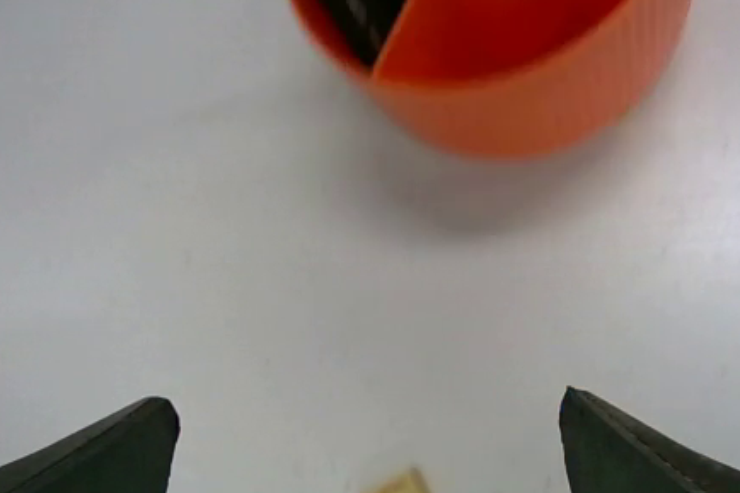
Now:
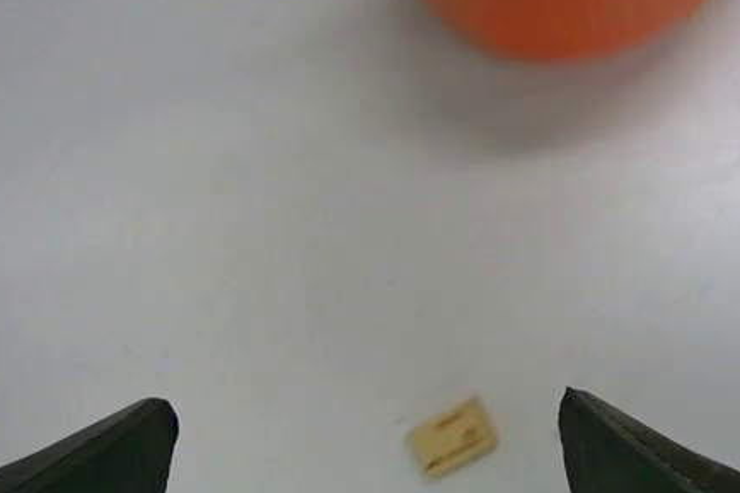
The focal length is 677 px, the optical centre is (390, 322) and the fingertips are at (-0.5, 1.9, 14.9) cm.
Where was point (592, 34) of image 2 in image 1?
[535, 140]
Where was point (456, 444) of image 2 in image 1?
out of view
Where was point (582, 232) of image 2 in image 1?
[526, 311]
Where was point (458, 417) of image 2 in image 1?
[399, 486]
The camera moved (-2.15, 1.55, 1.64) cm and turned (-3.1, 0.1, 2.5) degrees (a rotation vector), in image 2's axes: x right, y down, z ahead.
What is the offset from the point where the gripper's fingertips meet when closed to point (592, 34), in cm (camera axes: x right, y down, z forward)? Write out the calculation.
In image 1: (535, 140)
Lens distortion: small
With the camera's turn undone = (535, 140) rotated by (3.1, -0.1, -2.5) degrees = (527, 94)
Parallax in x = 527 - 592 = -65 px
Pixels from centre = 527 - 390 = 137 px
Depth = (focal length * move right - pixels from centre * move ahead) / parallax = (677 * (-2.15) - 137 * 1.64) / (-65) = (-1455.55 - 224.68) / (-65) = -1680.23 / (-65) = 25.8 cm
Right of the camera: about 7.8 cm
Down from the camera: about -11.1 cm
From the fingertips = (right, down, depth) - fingertips = (7.8, -11.1, 25.8) - (-0.5, 1.9, 14.9) = (8.3, -13.0, 10.9) cm
Would the fingertips close on that exact spot? no
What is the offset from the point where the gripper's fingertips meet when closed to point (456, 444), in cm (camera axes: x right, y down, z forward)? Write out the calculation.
In image 1: out of view, so can't triangulate
Estimated depth: about 27.6 cm
Right of the camera = (x - centre x) * depth / focal length = (456 - 390) * 27.6 / 677 = 2.7 cm
Down from the camera = (y - centre y) * depth / focal length = (444 - 322) * 27.6 / 677 = 5.0 cm
From the fingertips = (right, down, depth) - fingertips = (2.7, 5.0, 27.6) - (-0.5, 1.9, 14.9) = (3.2, 3.1, 12.7) cm
Would the fingertips close on that exact spot? no
